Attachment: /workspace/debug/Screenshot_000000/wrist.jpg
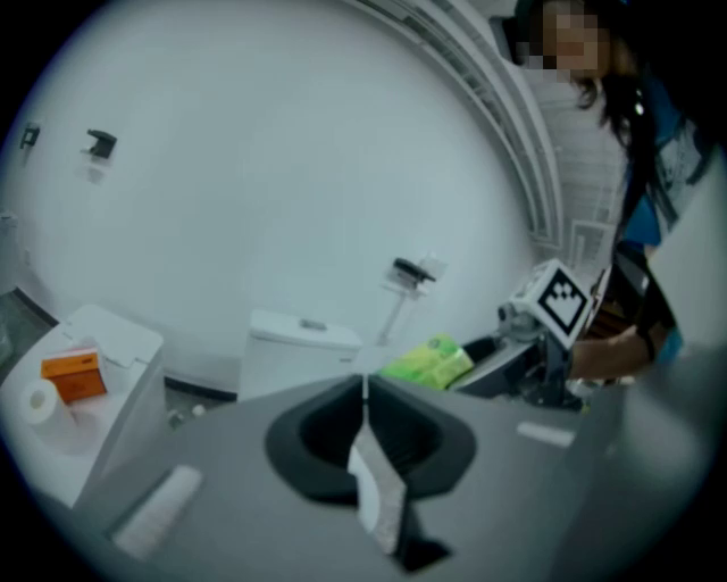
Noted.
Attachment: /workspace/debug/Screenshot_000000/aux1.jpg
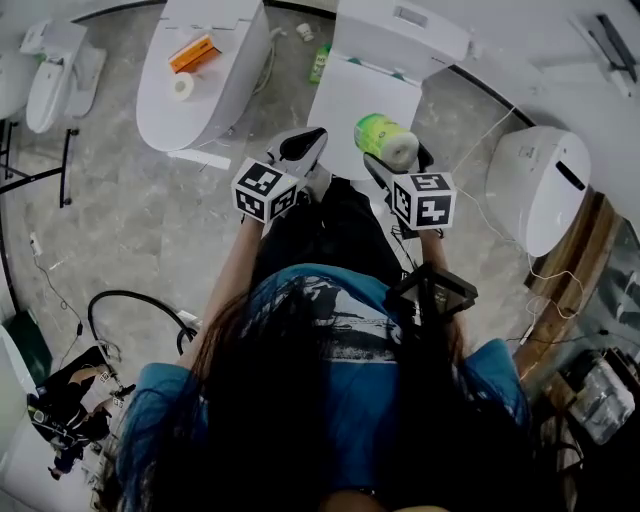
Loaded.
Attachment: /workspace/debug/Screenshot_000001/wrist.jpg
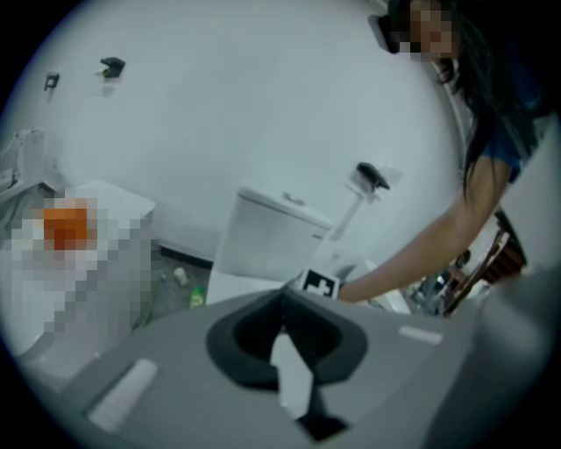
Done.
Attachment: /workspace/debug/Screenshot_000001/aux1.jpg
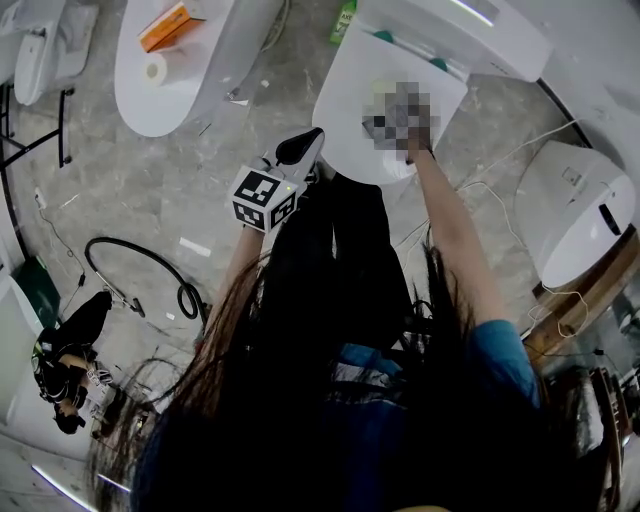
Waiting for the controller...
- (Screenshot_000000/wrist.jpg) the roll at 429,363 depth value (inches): 6.1
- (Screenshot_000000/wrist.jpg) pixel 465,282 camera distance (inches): 53.5
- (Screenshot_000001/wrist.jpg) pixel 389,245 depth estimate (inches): 49.6
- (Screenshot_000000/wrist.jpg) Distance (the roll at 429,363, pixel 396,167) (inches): 38.3
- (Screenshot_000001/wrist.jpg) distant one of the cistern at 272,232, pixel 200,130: pixel 200,130
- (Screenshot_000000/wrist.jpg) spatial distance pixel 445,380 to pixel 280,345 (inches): 16.5
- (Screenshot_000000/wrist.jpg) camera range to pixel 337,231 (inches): 29.8
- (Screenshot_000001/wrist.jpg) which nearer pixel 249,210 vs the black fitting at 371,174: pixel 249,210
